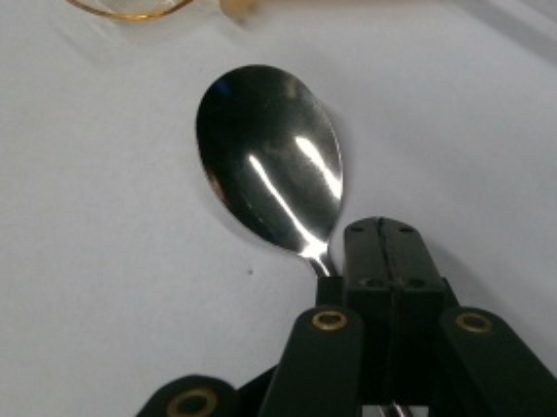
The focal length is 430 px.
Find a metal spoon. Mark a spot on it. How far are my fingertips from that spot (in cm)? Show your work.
Where the fingertips would meet: at (368, 245), depth ≈ 11.2 cm
Metal spoon: at (267, 145), depth ≈ 9.8 cm
Forward = object depth − fingertip depth = 9.8 − 11.2 = -1.4 cm
Right of the fingertips ≈ -2.4 cm
Down from the fingertips ≈ -2.4 cm
Distance = √(forward² + right² + down²) = √((-1.4)² + (-2.4)² + (-2.4)²) = 3.7 cm
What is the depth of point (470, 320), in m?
0.070
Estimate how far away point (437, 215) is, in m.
0.114
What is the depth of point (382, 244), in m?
0.087
